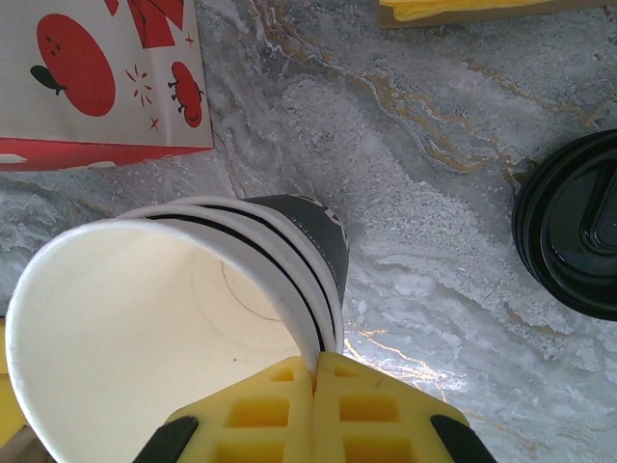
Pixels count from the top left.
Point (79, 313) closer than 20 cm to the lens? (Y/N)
Y
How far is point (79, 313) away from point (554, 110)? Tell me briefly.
About 24.2 cm apart.
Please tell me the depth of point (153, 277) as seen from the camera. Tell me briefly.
It's 13.6 cm away.
